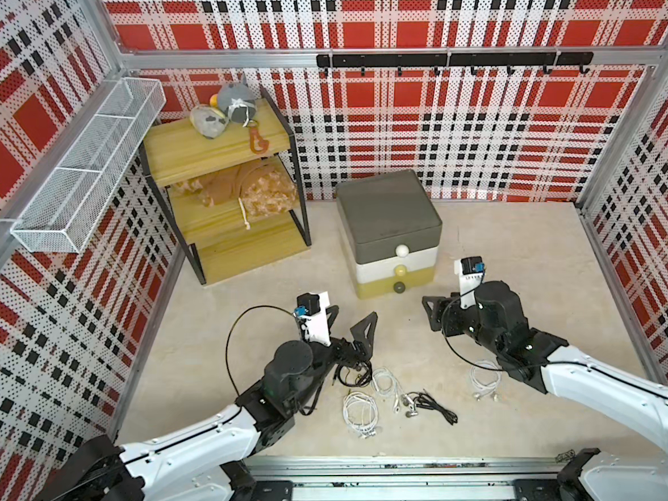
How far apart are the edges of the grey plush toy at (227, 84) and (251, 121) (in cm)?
8.9
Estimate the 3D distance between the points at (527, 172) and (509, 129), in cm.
17.0
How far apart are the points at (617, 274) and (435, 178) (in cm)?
56.3
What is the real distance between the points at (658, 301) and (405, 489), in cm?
71.9
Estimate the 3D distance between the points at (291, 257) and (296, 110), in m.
0.379
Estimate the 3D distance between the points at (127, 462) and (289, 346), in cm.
23.9
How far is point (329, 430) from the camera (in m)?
0.840
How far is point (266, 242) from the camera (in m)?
1.138
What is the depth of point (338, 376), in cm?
90.3
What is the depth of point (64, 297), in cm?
76.8
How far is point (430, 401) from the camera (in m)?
0.863
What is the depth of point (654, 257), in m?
0.987
